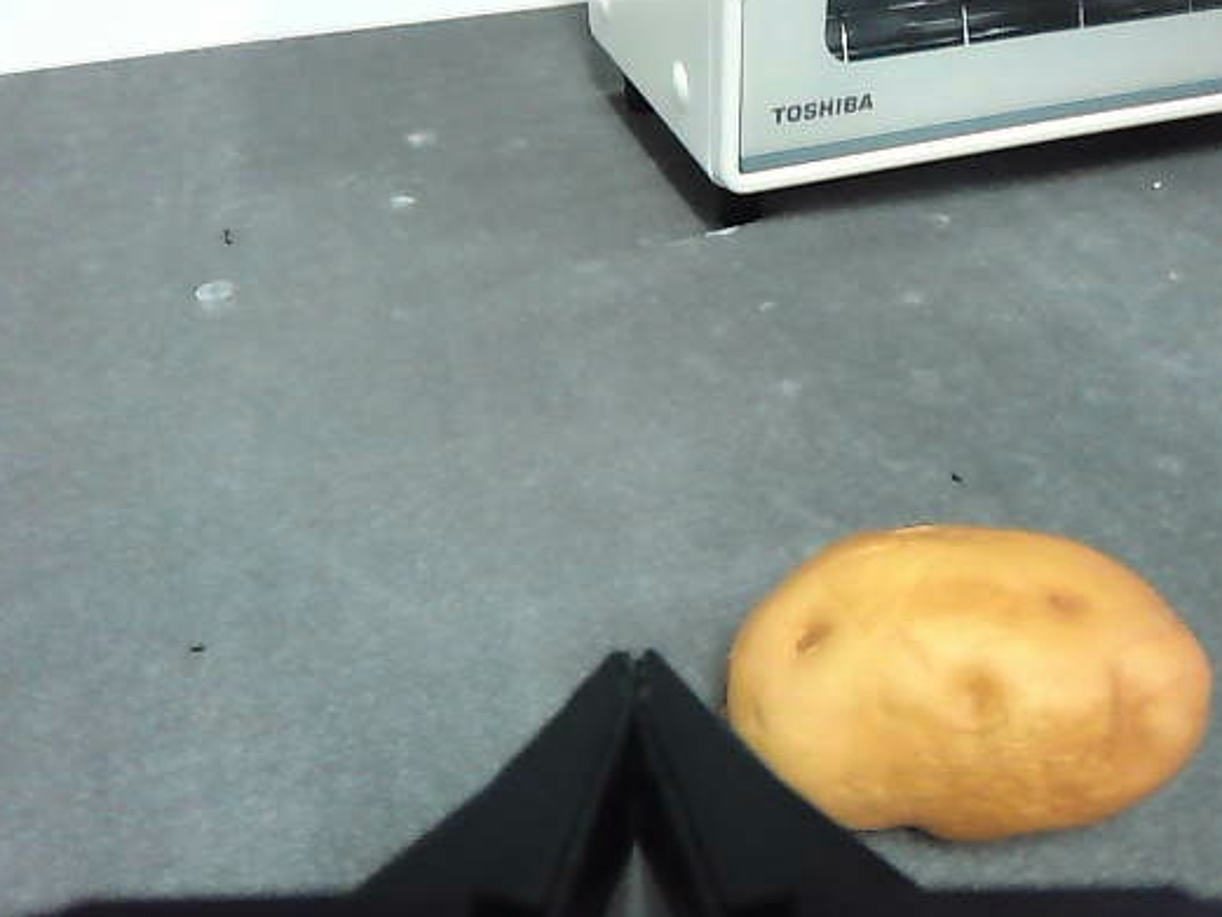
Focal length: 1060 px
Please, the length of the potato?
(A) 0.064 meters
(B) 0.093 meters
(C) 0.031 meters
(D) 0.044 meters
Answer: B
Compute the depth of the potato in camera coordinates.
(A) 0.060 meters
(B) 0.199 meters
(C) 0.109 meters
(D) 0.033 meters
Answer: B
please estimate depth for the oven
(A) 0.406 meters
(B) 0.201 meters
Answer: A
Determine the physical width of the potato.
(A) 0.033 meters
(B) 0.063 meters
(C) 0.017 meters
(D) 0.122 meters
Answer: B
